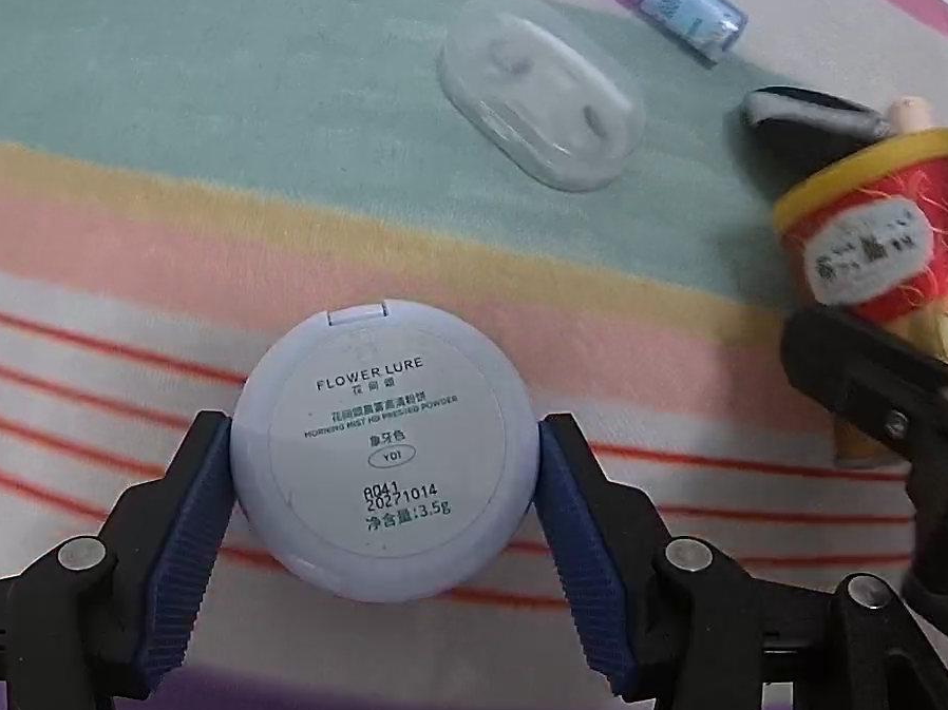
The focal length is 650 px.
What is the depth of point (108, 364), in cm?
13.3
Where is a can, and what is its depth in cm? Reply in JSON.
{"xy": [880, 236], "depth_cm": 10.8}
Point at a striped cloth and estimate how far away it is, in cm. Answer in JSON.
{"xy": [172, 205], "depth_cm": 14.6}
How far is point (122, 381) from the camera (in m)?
0.132
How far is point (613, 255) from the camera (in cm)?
15.3
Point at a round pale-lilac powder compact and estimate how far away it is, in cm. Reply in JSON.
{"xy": [381, 480], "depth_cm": 10.6}
